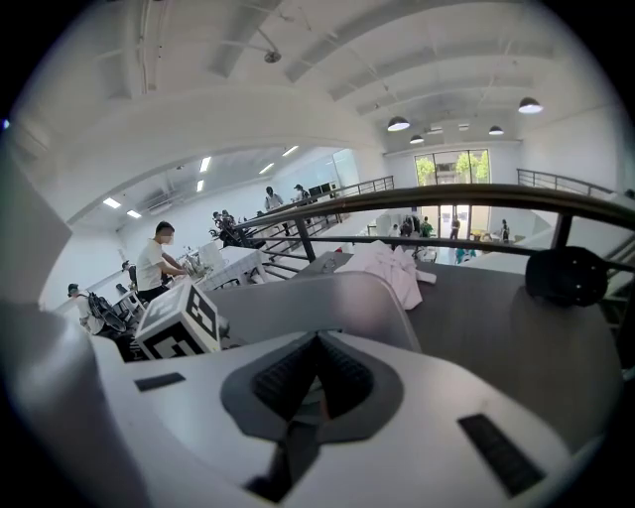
For the log: distance between the spot at <421, 300> and the spot at <434, 139>? In metres, please. Estimated: 7.40 m.
Which of the spot at <223, 274> or the spot at <222, 146> is the shorter distance from the camera? The spot at <223, 274> is nearer.
Give a pixel on the pink garment, and its distance along the optical axis in metres. <392, 268>, 0.43 m
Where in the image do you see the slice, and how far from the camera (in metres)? I can't find the slice in this picture.
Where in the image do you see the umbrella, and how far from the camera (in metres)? I don't see any umbrella in this image.
